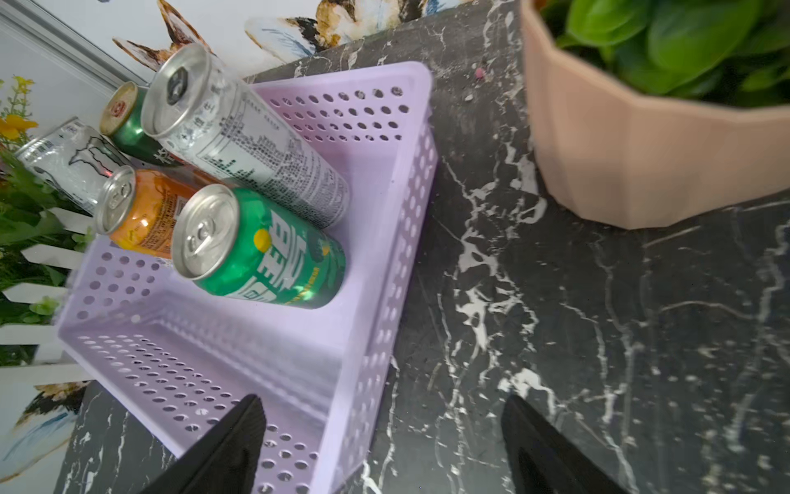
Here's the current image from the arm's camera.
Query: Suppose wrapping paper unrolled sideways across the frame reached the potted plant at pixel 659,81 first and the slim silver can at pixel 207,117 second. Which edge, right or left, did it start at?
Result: right
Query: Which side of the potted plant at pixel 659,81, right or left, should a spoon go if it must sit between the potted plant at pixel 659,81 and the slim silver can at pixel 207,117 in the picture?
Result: left
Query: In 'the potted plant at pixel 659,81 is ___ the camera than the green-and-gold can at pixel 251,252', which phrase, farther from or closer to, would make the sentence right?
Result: closer to
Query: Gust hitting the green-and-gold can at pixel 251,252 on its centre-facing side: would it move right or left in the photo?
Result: left
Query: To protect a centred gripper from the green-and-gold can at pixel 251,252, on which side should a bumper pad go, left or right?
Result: left
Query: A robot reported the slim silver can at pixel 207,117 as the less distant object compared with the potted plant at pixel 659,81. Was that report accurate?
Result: no
